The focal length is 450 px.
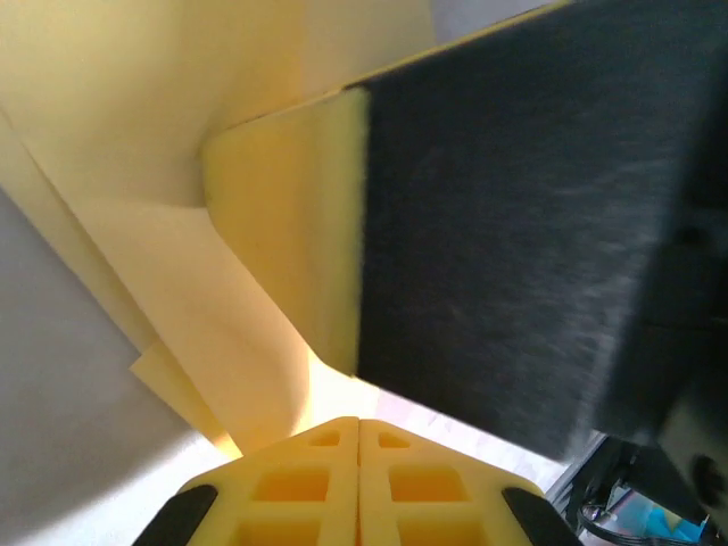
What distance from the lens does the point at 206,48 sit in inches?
2.94

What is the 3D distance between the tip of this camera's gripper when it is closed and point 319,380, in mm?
26

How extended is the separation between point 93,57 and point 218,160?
0.023 m

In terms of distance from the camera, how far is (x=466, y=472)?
68mm

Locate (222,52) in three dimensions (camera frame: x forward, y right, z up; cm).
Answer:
(7.6, -2.3, 3.9)

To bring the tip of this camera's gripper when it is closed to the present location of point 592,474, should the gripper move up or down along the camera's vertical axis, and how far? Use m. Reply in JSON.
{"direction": "down", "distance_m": 0.115}

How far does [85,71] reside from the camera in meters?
0.065

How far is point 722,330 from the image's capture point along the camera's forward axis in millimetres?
51

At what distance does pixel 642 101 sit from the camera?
0.040m

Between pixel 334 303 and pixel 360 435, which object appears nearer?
pixel 334 303

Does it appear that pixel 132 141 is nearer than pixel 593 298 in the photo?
No

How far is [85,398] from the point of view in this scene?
7.9 centimetres

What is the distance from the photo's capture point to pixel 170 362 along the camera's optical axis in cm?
8.7

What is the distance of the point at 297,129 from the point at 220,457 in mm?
82

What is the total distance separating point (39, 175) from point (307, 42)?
53 millimetres

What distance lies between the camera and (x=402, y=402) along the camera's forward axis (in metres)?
0.146

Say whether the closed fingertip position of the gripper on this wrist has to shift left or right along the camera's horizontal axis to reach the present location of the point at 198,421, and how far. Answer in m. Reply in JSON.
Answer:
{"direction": "left", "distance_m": 0.035}

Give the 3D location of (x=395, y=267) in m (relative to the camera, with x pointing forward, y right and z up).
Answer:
(0.051, 0.004, 0.001)

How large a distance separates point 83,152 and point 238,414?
0.206ft

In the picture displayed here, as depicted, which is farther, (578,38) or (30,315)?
(30,315)

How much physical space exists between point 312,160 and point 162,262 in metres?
0.045

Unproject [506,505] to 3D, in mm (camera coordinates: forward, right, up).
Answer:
(59, 20, -31)

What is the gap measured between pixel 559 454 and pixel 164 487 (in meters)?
0.080

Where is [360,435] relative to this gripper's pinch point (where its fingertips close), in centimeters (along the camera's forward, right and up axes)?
(-1.3, 0.0, 0.6)

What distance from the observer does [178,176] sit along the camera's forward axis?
3.06 inches

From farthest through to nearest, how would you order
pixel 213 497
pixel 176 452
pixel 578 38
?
pixel 176 452
pixel 213 497
pixel 578 38

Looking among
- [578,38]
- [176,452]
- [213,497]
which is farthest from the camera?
[176,452]
